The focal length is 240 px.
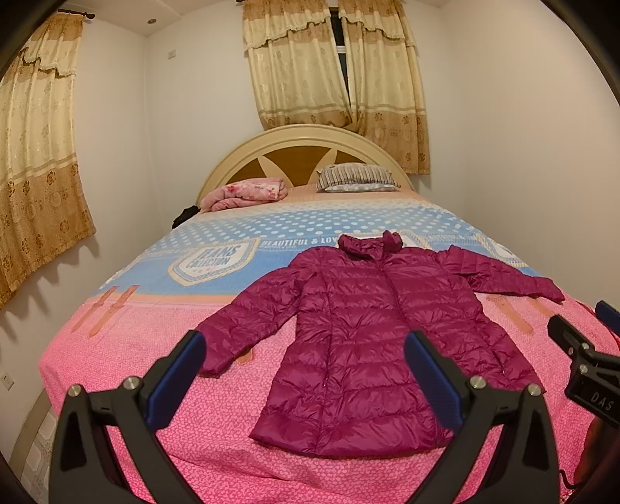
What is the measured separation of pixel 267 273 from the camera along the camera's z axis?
59.6 cm

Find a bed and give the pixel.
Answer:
[97,349]

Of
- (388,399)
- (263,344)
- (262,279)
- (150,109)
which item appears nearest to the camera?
(388,399)

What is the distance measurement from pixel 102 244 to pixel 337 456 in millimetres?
1888

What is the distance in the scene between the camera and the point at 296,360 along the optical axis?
34.7 centimetres

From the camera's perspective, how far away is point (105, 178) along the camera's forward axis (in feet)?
4.160

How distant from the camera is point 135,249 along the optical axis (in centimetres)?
169.3

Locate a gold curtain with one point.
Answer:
[35, 155]

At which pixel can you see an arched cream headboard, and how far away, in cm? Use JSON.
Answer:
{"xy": [310, 134], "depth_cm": 169.8}

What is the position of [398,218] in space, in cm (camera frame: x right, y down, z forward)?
(43.7, -21.1, 101.3)

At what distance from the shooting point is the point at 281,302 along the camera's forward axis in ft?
1.622

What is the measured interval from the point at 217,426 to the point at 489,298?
59.8 cm

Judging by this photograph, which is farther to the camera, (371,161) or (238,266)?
(371,161)

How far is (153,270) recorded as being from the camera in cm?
75.6

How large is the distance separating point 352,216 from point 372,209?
0.183 meters

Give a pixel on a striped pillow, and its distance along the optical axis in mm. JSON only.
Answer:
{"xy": [355, 177], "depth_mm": 1592}

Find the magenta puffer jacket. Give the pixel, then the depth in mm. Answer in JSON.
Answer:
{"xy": [360, 330], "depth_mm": 395}

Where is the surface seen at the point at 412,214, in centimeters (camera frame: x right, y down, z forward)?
(53.2, -23.9, 105.1)

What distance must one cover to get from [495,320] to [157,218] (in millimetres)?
2537

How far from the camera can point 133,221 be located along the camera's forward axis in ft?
5.453

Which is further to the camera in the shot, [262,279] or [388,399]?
[262,279]

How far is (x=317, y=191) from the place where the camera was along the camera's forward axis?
65.82 inches

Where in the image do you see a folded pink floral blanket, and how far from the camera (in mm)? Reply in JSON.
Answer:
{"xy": [248, 193], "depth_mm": 1431}
